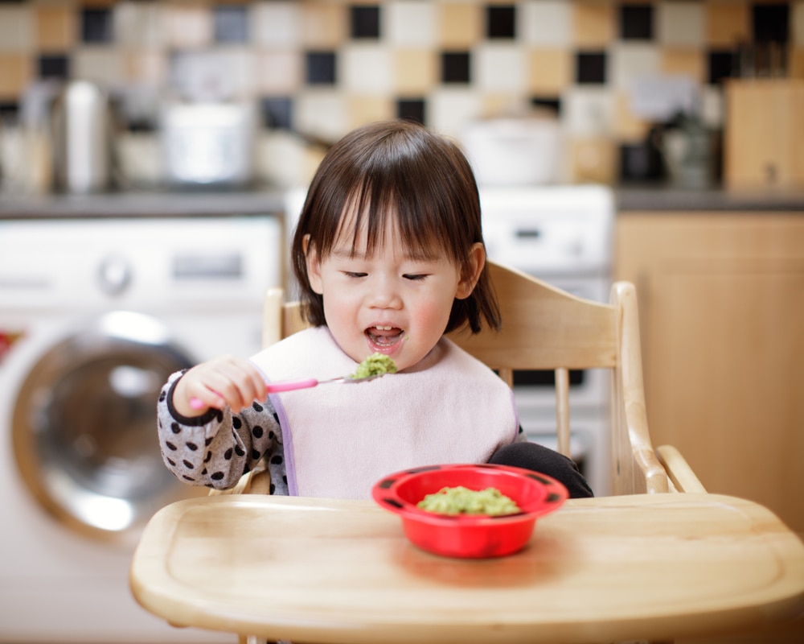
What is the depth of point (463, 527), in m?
0.751
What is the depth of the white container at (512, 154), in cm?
232.8
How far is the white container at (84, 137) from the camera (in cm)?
242.2
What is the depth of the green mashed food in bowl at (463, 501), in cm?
77.0
